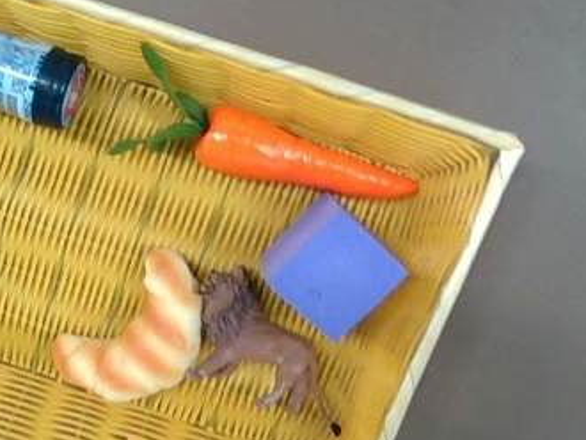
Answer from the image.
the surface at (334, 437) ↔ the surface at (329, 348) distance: 6.2 centimetres
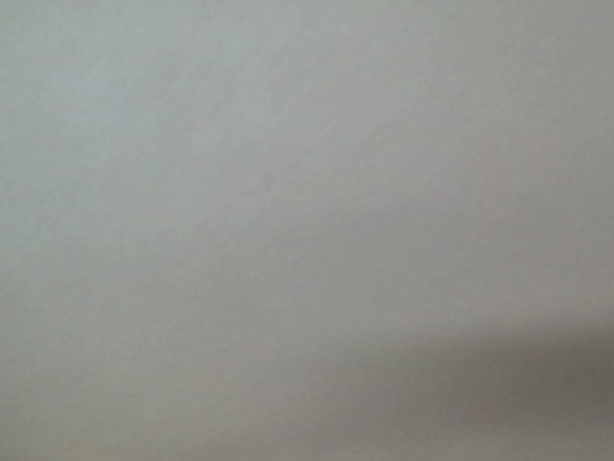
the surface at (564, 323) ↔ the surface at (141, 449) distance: 15.8 centimetres
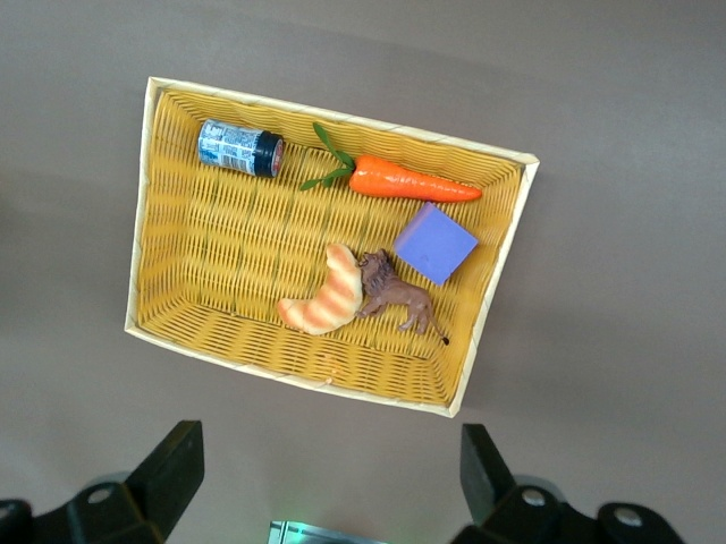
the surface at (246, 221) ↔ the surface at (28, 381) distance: 38.6 centimetres
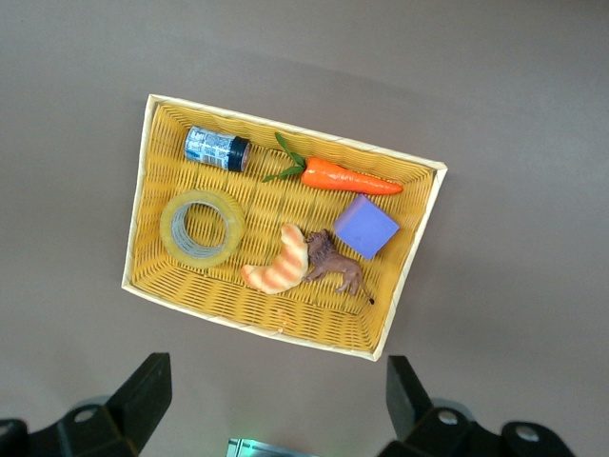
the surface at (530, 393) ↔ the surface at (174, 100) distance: 70.4 centimetres
